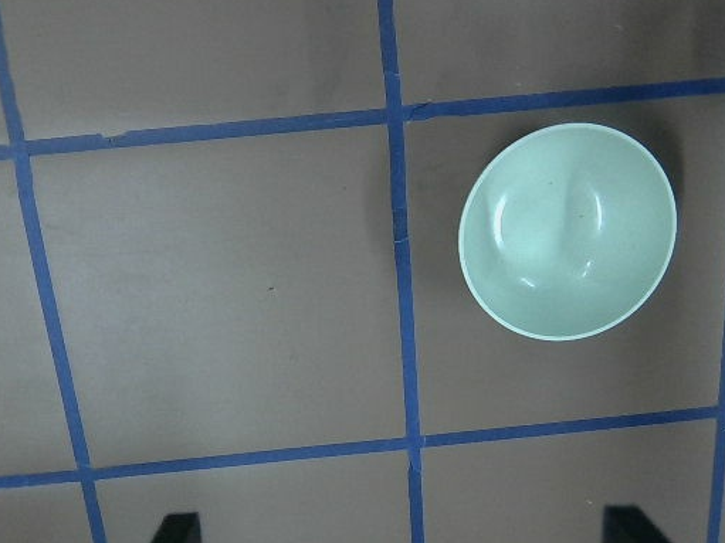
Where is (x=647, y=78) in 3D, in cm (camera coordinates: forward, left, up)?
(44.1, -18.8, 12.7)

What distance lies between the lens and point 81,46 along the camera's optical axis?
0.413 metres

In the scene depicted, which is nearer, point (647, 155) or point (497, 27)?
point (647, 155)

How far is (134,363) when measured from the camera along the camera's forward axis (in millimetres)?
466

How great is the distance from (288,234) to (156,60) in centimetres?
13.9

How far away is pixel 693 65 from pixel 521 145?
0.441ft

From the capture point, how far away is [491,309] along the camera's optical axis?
1.365 ft

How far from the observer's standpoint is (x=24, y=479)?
1.585ft

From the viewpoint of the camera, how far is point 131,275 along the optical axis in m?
0.450

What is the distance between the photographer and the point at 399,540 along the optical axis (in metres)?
0.516

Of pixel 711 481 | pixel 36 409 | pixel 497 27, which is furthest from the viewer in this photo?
pixel 711 481

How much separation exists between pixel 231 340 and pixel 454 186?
18.9cm

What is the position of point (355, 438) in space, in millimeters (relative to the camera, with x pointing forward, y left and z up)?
(492, 5, -126)

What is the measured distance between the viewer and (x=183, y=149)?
0.432 m

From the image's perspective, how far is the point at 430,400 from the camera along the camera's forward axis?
0.488 m

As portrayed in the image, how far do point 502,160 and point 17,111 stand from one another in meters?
0.313

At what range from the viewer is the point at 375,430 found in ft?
1.611

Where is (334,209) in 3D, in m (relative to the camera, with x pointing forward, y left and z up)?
(0.448, 0.019, 0.042)

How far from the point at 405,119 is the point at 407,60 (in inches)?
1.46

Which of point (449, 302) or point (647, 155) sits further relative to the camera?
point (449, 302)

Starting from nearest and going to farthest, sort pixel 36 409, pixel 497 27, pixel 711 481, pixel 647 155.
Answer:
1. pixel 647 155
2. pixel 497 27
3. pixel 36 409
4. pixel 711 481

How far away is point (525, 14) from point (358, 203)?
0.160 m

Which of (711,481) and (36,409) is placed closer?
(36,409)
